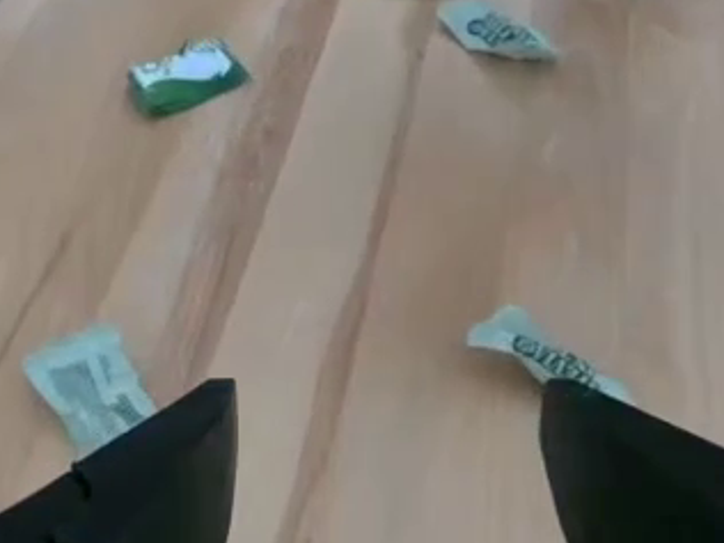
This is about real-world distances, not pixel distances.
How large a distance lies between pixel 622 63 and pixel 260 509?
26.5cm

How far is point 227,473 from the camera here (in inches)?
3.80

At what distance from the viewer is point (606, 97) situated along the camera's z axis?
345 mm

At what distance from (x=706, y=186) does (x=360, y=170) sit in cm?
14.5

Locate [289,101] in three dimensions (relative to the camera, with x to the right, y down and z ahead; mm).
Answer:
(-33, -75, 327)

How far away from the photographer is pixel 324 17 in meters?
0.360

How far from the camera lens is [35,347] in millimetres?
253

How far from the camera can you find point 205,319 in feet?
0.870

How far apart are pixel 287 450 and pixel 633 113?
21.8cm

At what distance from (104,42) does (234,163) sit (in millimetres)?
97

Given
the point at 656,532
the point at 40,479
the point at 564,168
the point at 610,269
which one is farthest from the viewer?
the point at 564,168

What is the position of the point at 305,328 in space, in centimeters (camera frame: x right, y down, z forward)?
(-2.1, 2.1, 26.7)

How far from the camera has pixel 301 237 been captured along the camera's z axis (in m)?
0.288

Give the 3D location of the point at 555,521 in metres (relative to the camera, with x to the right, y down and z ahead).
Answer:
(0.061, 0.079, 0.238)

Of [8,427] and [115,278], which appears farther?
[115,278]

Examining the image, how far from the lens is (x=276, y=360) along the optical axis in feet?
0.851

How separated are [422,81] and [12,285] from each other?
0.642ft

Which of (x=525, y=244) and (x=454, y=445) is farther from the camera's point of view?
(x=525, y=244)

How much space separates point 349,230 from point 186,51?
0.118m

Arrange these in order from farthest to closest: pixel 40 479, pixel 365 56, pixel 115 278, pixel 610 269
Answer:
1. pixel 365 56
2. pixel 610 269
3. pixel 115 278
4. pixel 40 479

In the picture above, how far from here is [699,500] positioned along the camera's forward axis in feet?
0.233

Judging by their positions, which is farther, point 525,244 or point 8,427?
point 525,244

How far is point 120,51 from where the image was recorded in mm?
336
